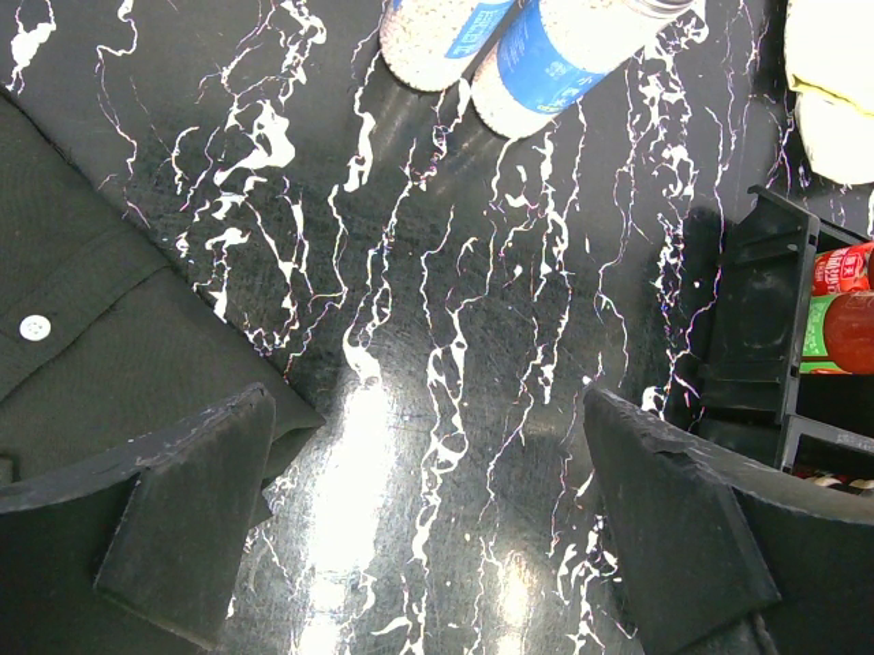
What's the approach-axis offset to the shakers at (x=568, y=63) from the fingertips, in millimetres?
204 mm.
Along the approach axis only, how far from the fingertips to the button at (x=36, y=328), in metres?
0.072 m.
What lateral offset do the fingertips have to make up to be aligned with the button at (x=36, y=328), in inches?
Left 7.1 in.
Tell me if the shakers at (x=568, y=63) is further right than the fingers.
Yes.
